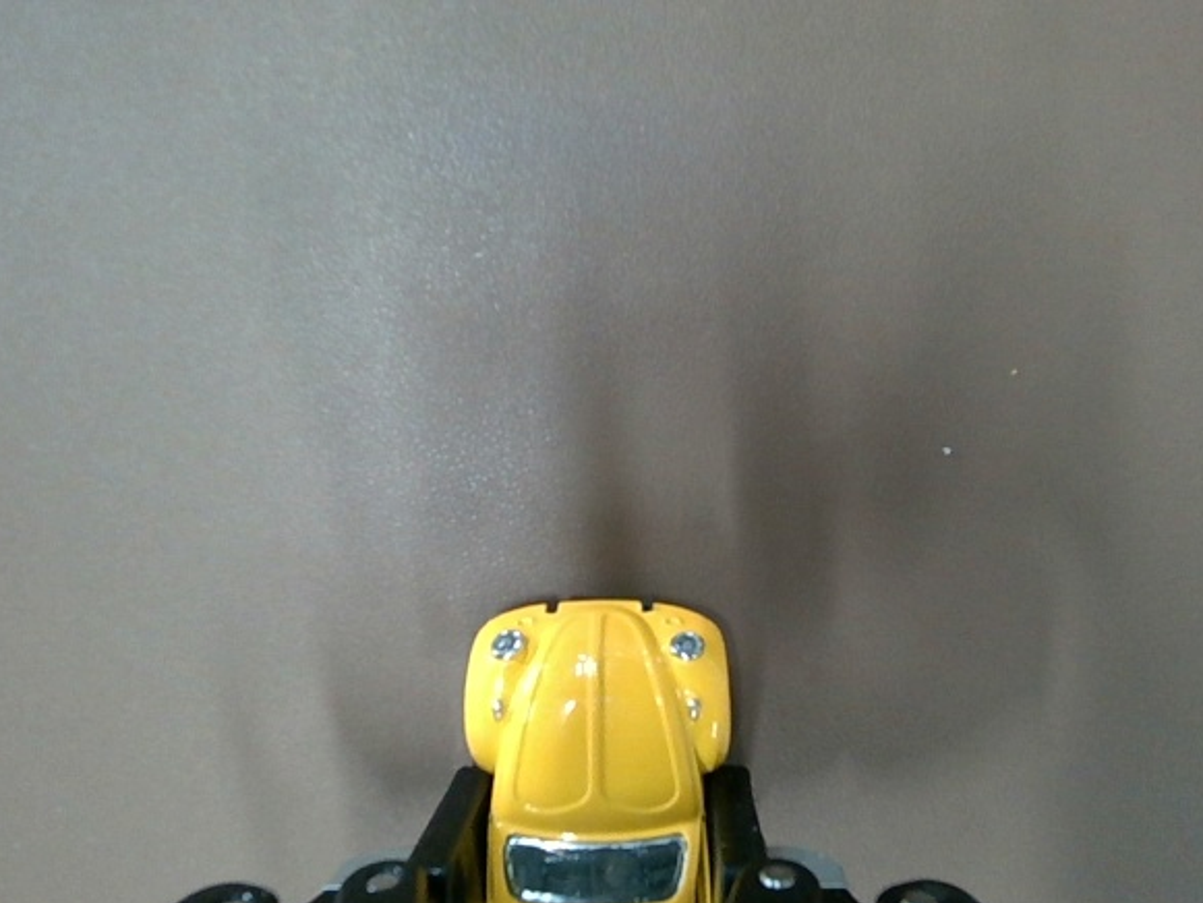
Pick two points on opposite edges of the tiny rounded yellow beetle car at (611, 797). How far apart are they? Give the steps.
Actual span: about 3.4 cm
Opposite edges: (491, 797), (702, 797)
Apparent span = 702 - 491 = 211 px
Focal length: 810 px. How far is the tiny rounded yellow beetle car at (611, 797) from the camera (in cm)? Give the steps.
Depth = focal length * actual span / apparent span = 810 * 3.4 / 211 = 13.1 cm
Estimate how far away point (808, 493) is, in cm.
15.1
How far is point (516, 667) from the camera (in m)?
0.137
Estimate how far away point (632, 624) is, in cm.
13.8
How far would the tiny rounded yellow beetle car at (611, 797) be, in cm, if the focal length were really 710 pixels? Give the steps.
Depth = focal length * actual span / apparent span = 710 * 3.4 / 211 = 11.4 cm
